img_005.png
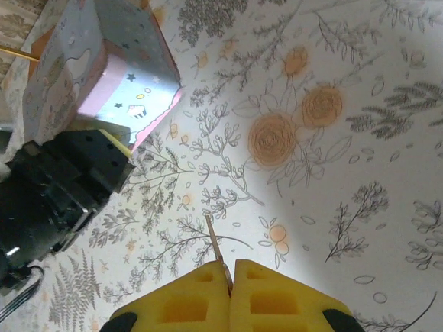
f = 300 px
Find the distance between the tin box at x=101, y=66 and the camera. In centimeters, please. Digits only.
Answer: 21.9
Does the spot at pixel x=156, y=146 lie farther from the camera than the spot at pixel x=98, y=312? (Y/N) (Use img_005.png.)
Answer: N.
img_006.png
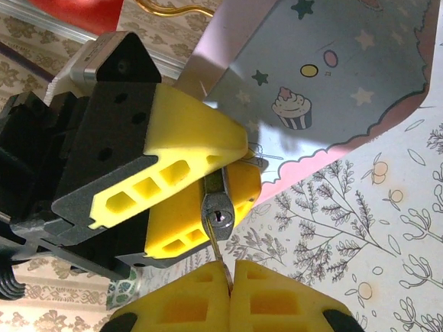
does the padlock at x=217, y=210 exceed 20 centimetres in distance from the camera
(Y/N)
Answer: N.
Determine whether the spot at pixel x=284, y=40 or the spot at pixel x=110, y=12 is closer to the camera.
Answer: spot at pixel x=284, y=40
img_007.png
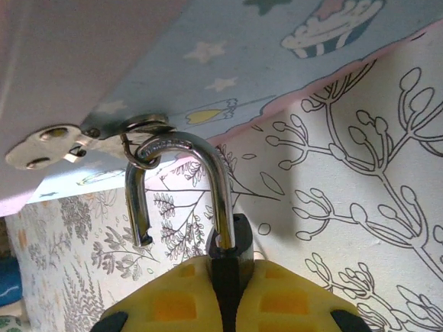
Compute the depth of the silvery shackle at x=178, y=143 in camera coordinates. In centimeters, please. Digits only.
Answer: 7.3
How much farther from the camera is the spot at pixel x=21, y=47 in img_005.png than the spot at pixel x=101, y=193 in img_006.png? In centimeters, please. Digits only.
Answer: 55.3
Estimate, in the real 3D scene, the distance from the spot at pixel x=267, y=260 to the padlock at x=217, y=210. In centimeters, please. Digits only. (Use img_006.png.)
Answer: 15.6
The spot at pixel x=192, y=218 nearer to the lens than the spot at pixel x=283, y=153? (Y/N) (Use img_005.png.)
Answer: N.
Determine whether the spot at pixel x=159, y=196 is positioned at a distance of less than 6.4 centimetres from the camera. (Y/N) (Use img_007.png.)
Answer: N.
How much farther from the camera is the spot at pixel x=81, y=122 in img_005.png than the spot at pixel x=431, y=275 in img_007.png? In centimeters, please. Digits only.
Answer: 17.6
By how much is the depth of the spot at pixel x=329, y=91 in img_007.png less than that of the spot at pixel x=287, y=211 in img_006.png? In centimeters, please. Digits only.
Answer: 16.4
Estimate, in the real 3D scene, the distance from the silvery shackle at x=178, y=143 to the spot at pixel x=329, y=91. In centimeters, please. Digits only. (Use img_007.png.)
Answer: 4.4
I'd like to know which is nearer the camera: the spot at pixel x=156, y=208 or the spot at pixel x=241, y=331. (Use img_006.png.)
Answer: spot at pixel x=241, y=331
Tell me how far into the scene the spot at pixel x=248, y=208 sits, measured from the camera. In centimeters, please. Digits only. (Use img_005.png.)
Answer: 22.0
